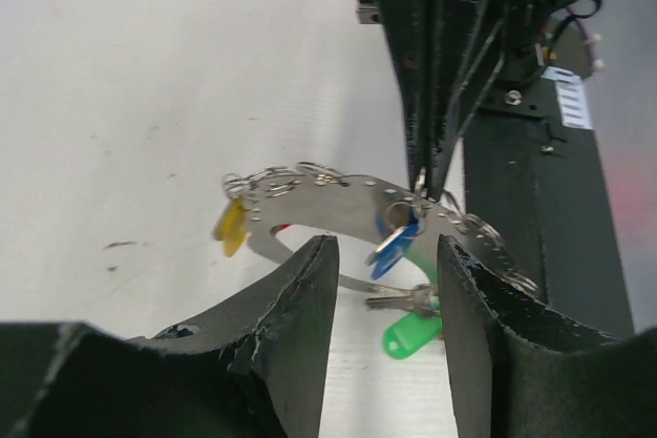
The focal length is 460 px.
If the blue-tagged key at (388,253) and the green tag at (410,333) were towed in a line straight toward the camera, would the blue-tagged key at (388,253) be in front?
yes
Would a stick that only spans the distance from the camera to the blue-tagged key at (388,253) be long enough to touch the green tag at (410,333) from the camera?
no
